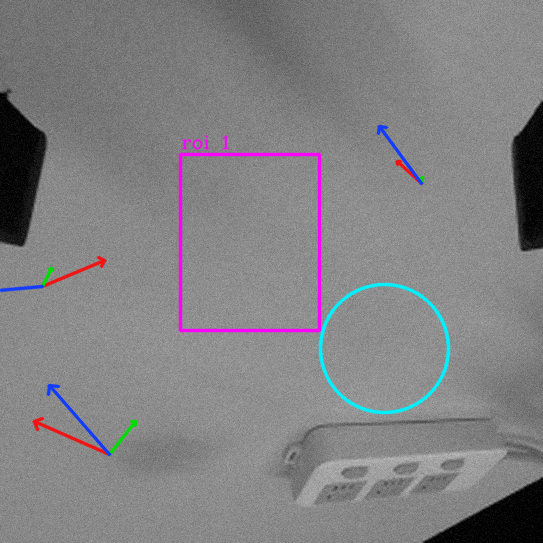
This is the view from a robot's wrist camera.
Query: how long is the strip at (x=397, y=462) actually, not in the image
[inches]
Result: It's about 7 in long.
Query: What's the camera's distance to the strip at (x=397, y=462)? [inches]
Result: It's roughly 14 in from the lens.
